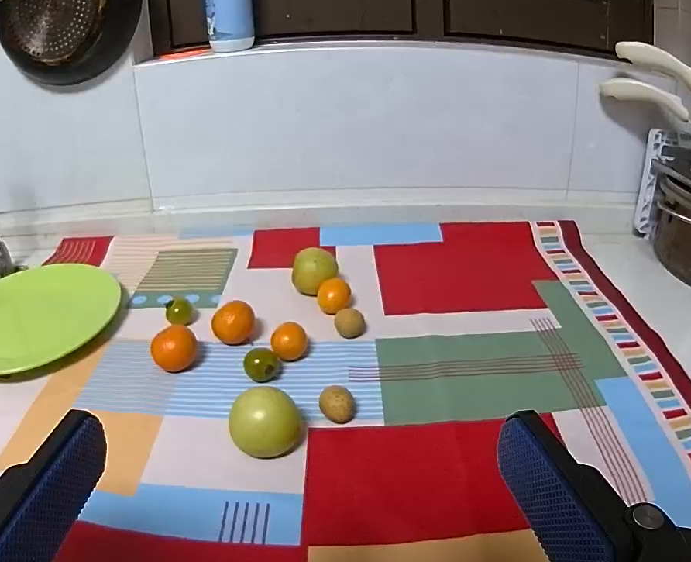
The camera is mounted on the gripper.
Prompt: Tell me how far into the scene the surface at column 539, row 460 sits, measured from the camera.
Options: 19.6 cm | 9.0 cm
Response: 9.0 cm

Prompt: Need the farther of the surface at column 396, row 166 and the surface at column 604, row 329 from the camera.
Options: the surface at column 604, row 329 | the surface at column 396, row 166
Response: the surface at column 396, row 166

Prompt: Depth estimate for the surface at column 178, row 493, please.
Options: 28.3 cm | 51.0 cm
Response: 28.3 cm

Prompt: Measure the surface at column 178, row 493 to the surface at column 49, row 122, straight line.
Options: 55.6 cm | 117.2 cm | 247.2 cm | 26.4 cm
Response: 55.6 cm

Prompt: Find the distance between the surface at column 49, row 122 and the camera.
Options: 95.1 cm | 55.9 cm | 32.9 cm | 161.9 cm
Response: 55.9 cm

Prompt: Tell me the distance from the viewpoint to the surface at column 352, row 522.
Options: 27.0 cm | 45.2 cm
Response: 27.0 cm

